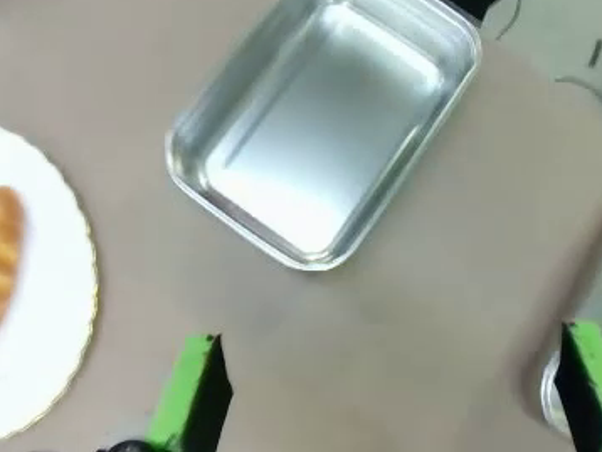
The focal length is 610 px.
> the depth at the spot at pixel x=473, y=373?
0.382 m.
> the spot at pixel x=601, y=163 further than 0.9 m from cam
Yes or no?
No.
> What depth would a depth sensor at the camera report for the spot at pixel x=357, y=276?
0.390 m.
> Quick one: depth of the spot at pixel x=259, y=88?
0.397 m.
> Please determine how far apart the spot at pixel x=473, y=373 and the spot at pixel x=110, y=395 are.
0.238 m.
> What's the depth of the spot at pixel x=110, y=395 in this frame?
0.377 m.
